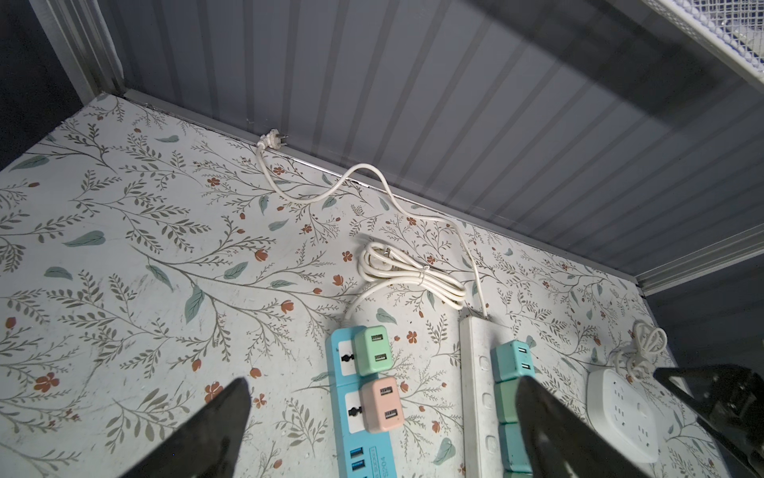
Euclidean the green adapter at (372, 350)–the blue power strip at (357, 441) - 8 cm.
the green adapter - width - 4 cm.
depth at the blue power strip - 27 cm.
